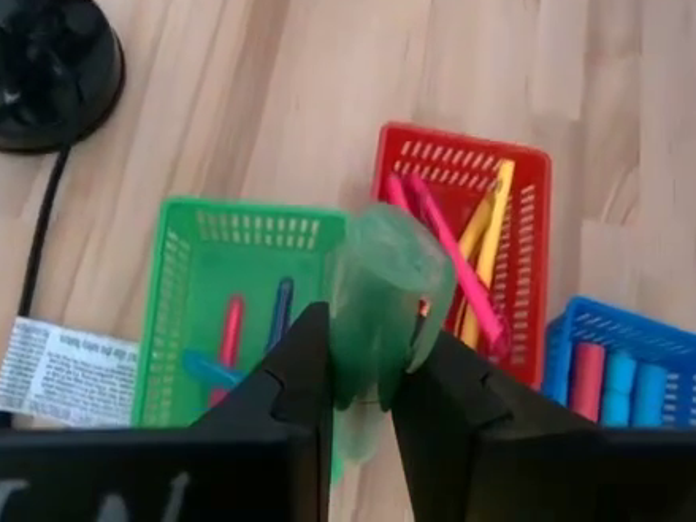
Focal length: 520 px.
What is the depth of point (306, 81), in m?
0.391
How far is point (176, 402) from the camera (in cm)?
32.2
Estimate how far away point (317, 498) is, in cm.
6.1
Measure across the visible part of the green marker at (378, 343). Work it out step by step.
Real span ≈ 1.6 cm
Endpoints: (331, 338), (431, 350)
Span in the image = √((431 − 331)² + (350 − 338)²) = 101 px
